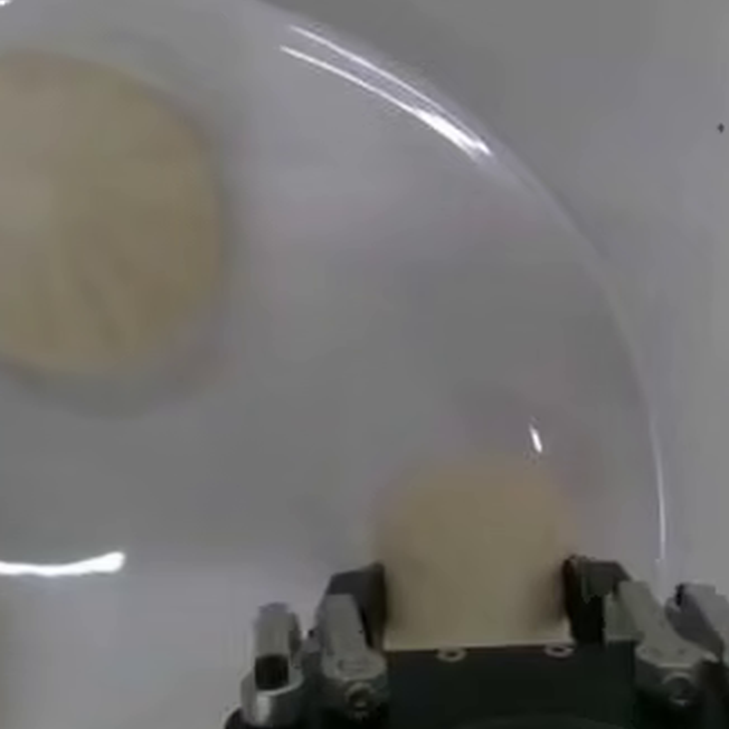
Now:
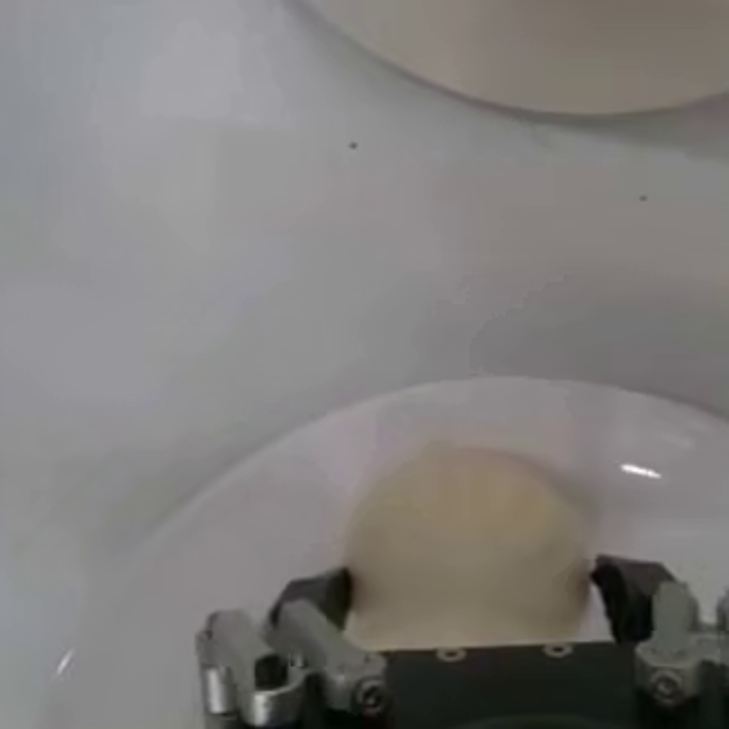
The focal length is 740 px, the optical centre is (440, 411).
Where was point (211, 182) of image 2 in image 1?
out of view
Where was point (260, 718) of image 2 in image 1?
on the gripper
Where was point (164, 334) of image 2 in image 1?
out of view
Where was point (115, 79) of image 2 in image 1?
out of view
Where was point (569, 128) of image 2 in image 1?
out of view
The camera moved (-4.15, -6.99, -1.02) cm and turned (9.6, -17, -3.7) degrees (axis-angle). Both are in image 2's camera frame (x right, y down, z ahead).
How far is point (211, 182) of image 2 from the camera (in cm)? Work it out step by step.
Same point in image 1: out of view, so can't triangulate
Depth ≈ 27.0 cm
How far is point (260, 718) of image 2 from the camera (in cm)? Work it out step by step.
Same point in image 1: it moves with the camera, so can't triangulate
Depth ≈ 14.2 cm
